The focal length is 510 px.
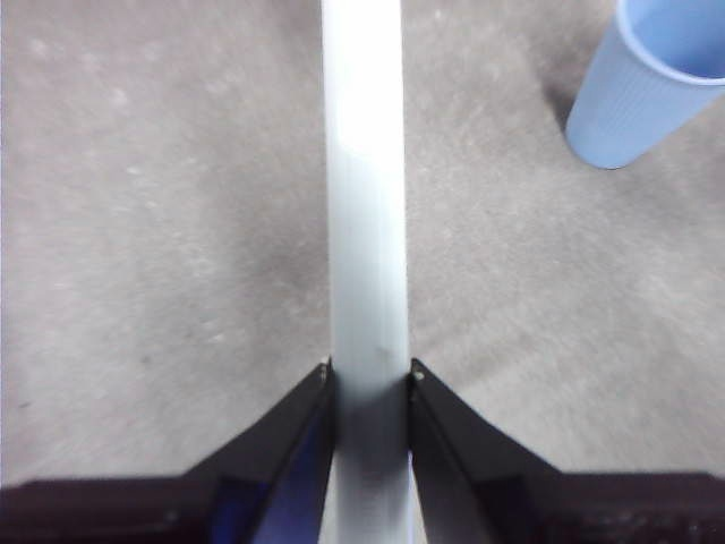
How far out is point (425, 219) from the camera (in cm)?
36.0

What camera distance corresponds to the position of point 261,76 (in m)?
0.397

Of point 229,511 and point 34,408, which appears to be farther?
point 34,408

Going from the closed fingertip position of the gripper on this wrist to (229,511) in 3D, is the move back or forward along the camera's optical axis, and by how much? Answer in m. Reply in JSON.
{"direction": "back", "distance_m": 0.071}

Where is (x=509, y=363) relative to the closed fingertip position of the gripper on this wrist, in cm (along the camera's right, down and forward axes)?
(8.7, 3.0, 19.3)

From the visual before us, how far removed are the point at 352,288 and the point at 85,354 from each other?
27.0 centimetres

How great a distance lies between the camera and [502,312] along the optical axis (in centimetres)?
33.8

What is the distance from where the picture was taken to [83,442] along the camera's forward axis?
0.301m

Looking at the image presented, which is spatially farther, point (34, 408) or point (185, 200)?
point (185, 200)

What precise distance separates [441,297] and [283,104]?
0.188 metres

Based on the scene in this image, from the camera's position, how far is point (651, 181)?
0.375 metres

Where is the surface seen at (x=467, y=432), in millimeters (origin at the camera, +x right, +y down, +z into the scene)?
(17, 29, 92)

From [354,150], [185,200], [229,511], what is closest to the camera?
[229,511]

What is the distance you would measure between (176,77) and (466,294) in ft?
0.896

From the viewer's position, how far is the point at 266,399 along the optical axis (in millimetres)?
313

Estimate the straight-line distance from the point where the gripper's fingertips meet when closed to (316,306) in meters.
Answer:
0.206

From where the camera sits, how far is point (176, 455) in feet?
0.987

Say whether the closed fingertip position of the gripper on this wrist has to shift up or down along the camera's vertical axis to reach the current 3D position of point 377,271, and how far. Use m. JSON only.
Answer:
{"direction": "up", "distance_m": 0.027}

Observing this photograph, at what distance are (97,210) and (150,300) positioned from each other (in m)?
0.079

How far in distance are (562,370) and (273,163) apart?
0.241m

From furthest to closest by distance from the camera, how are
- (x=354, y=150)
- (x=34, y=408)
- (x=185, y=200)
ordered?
(x=185, y=200)
(x=34, y=408)
(x=354, y=150)

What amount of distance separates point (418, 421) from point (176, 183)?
308 millimetres

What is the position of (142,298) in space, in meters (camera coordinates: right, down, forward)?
(-0.148, 0.017, 0.333)

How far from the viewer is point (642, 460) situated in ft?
1.012

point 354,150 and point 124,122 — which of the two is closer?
point 354,150

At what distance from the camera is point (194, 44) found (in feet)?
1.333

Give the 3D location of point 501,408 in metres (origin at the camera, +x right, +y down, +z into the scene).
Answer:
(0.080, 0.083, 0.316)
